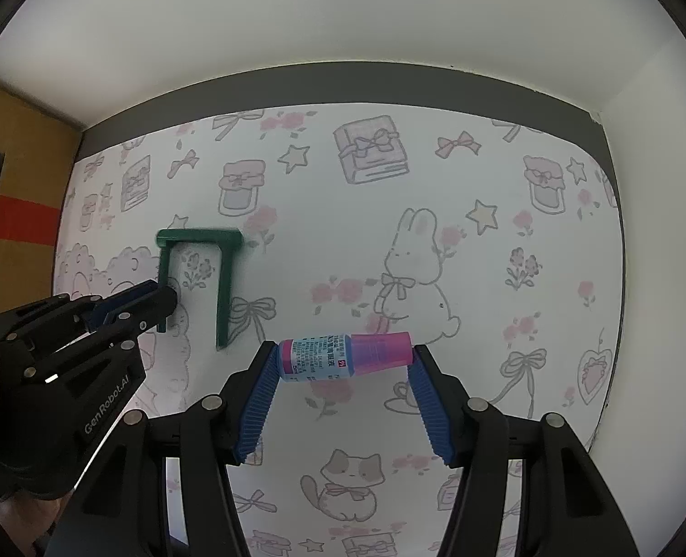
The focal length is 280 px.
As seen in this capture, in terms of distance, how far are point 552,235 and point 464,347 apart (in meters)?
0.087

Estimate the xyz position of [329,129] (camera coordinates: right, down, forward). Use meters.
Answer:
(-0.008, -0.091, 0.154)

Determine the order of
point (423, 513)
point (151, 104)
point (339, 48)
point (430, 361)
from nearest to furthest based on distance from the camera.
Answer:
point (430, 361) → point (423, 513) → point (339, 48) → point (151, 104)

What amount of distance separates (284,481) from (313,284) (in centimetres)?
13.1

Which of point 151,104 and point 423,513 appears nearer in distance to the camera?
point 423,513

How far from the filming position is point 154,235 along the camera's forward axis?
6.65 inches

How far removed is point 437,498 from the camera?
0.430 feet

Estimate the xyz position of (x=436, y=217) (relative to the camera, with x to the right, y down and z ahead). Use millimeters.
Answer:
(50, -33, 142)

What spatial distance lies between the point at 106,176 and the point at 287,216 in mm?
210

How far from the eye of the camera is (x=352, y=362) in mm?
106

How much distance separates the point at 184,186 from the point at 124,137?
12.8 cm

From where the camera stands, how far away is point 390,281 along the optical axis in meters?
0.144

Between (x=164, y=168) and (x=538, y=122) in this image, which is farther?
(x=164, y=168)

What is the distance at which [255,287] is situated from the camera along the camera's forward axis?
15.4 centimetres

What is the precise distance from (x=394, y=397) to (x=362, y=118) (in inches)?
6.42

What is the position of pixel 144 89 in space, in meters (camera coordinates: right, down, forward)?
(-0.204, -0.199, 0.185)

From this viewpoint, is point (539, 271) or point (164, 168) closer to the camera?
point (539, 271)

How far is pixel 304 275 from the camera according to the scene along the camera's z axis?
151mm

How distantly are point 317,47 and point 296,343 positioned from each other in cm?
21.2

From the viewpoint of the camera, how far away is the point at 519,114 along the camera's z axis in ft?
0.449

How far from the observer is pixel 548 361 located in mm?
128

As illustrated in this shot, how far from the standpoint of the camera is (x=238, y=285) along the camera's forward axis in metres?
0.156

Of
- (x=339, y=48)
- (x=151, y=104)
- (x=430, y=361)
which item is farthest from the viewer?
(x=151, y=104)
